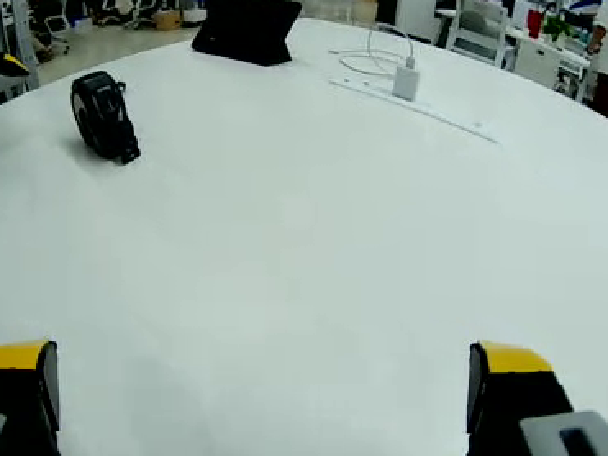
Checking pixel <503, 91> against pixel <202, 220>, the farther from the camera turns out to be pixel <503, 91>.
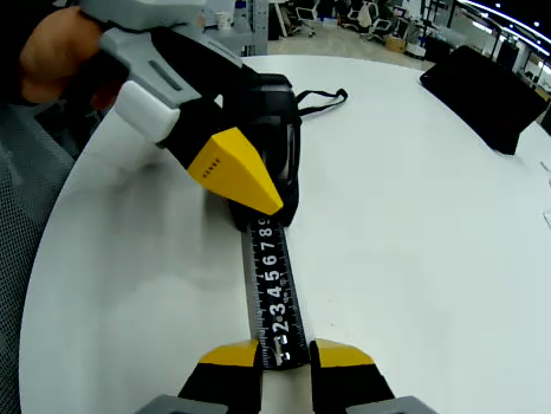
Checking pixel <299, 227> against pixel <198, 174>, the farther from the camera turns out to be pixel <299, 227>.
